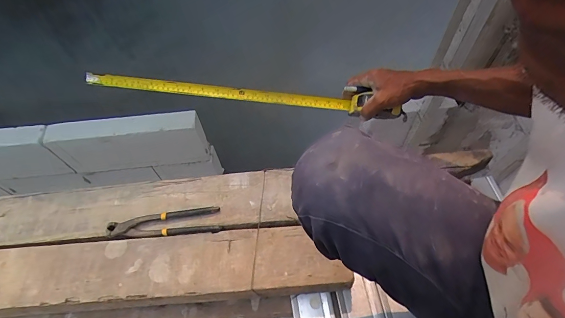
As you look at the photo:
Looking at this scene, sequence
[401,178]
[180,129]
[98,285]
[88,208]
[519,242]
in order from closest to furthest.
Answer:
1. [519,242]
2. [401,178]
3. [98,285]
4. [88,208]
5. [180,129]

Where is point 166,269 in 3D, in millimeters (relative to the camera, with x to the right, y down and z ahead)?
(-211, 202, 597)

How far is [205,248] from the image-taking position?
0.61m

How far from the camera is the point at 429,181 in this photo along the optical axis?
33.3 cm

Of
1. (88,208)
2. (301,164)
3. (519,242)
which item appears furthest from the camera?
(88,208)

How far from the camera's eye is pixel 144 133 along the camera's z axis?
101.7 centimetres

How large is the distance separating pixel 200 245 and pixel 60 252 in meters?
0.28

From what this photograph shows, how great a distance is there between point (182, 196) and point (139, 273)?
6.50 inches

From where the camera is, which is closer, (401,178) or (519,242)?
(519,242)

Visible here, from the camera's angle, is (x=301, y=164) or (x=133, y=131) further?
(x=133, y=131)

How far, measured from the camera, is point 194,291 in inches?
22.58

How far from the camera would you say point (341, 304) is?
0.61m

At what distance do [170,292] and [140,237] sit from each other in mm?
129

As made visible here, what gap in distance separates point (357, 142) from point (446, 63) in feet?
1.96

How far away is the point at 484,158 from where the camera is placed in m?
0.63

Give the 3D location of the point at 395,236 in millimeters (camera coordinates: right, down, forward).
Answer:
(109, 75, 316)

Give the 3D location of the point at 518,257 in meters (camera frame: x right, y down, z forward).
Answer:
(0.192, 0.080, 0.266)

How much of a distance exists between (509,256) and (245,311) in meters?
0.52

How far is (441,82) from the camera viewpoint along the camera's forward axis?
533 mm

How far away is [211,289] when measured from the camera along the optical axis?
1.884 ft

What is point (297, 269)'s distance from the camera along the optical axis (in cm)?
57.4

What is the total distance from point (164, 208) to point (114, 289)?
0.17 metres

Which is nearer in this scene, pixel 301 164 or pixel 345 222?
pixel 345 222
